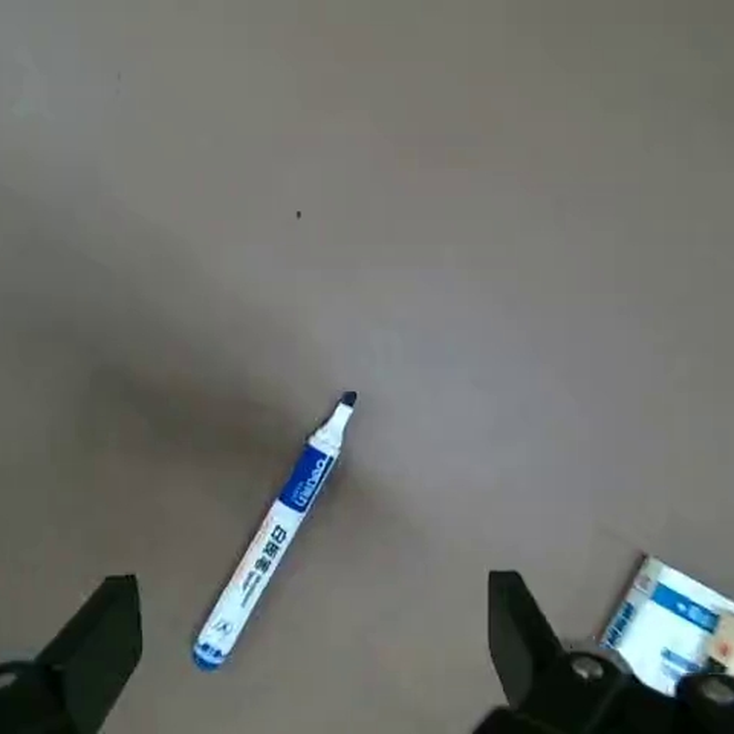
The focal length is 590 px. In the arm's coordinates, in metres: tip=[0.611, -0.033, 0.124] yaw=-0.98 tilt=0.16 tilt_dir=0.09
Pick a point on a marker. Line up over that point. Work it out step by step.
Marker: pixel (222, 627)
Going straight down, the gripper lands at: (316, 499)
Error right in the picture ≈ -0.040 m
Error up in the picture ≈ -0.055 m
Picture right, in the arm's axes = (cos(yaw), sin(yaw)) = (cos(-0.98), sin(-0.98)) = (0.557, -0.830)
Picture up, in the arm's axes = (-sin(yaw), cos(yaw)) = (0.830, 0.557)
Move = error right × picture right + error up × picture up = -0.040 × (0.557, -0.830) + (-0.055) × (0.830, 0.557) = (-0.068, 0.003) m
New position = tip + move = (0.611, -0.033) + (-0.068, 0.003) = (0.543, -0.030) m
Length of the move = √((-0.068)² + 0.003²) = 0.068 m
Lined up before moving (within 0.02 m)? 0.068 ≥ 0.02, so no
